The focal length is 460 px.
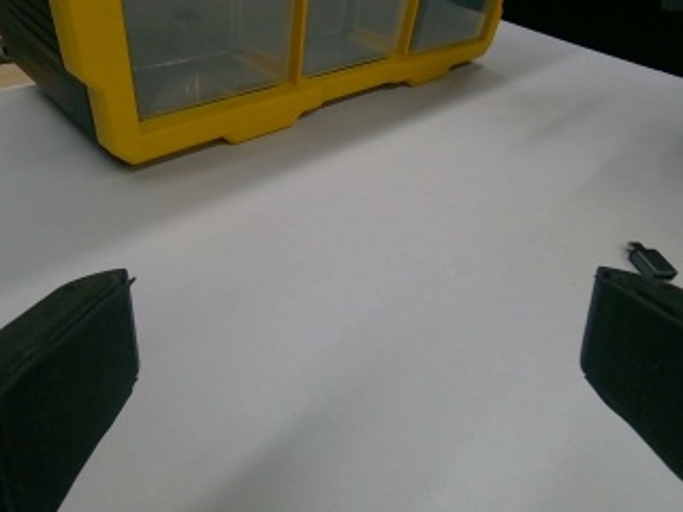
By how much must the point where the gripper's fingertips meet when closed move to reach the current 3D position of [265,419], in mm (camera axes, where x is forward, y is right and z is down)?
(43, -28, 48)

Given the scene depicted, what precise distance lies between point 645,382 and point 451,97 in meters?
0.36

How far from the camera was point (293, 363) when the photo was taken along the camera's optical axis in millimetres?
175

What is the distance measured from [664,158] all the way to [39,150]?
17.07 inches

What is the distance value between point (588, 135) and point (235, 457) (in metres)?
0.36

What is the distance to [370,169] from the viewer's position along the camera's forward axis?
0.29m

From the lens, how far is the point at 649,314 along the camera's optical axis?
7.6cm

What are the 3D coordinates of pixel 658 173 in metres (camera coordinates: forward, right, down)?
(0.346, 0.226, -0.059)

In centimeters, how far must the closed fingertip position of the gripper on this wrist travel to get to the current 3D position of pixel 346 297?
9.3

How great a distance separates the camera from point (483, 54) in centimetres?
46.8

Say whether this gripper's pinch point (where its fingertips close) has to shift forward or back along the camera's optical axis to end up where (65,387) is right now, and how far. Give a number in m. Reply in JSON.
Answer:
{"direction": "back", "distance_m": 0.050}

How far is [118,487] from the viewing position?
132mm

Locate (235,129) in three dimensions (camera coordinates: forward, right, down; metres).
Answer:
(0.282, -0.066, -0.078)

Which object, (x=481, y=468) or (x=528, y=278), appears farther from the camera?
(x=528, y=278)

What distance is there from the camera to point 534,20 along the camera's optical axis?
2.250ft

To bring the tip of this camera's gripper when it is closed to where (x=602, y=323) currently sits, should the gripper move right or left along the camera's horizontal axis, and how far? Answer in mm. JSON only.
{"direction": "right", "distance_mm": 45}

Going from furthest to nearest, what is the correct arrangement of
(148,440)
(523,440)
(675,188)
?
1. (675,188)
2. (523,440)
3. (148,440)

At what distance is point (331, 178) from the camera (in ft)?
0.92

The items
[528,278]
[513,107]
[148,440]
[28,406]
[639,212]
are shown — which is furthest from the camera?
[513,107]

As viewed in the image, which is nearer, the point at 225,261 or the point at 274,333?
the point at 274,333

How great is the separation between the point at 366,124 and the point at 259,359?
0.22 meters

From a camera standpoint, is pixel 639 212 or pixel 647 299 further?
pixel 639 212

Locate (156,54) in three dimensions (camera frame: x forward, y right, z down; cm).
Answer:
(23.5, -9.7, -10.6)

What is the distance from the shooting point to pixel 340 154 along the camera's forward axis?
0.30 meters

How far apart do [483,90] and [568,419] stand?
326 mm

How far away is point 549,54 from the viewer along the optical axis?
21.30 inches

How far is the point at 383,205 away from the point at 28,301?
178 mm
